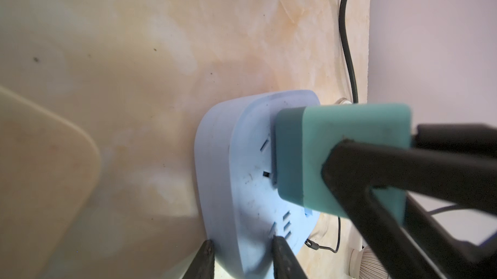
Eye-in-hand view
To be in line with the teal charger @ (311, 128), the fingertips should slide 28 millimeters right.
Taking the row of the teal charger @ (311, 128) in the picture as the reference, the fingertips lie below it.
